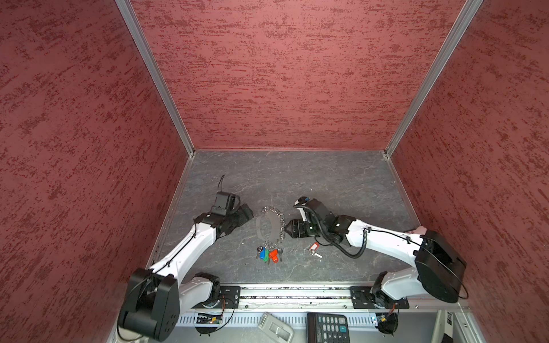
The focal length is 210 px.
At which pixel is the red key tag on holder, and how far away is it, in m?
(273, 254), 0.854 m
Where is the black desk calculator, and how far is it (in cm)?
(321, 327), 67.6 cm
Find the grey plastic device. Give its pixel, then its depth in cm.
(279, 330), 68.1 cm
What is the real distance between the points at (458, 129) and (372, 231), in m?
0.59
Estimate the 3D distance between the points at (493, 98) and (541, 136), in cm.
18.8
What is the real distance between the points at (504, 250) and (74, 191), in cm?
125.0
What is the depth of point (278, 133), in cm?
118.0
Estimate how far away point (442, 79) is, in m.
0.88
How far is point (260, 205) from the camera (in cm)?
101.9
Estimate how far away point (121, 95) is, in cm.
72.8
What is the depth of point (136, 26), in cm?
76.3
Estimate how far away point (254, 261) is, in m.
0.84
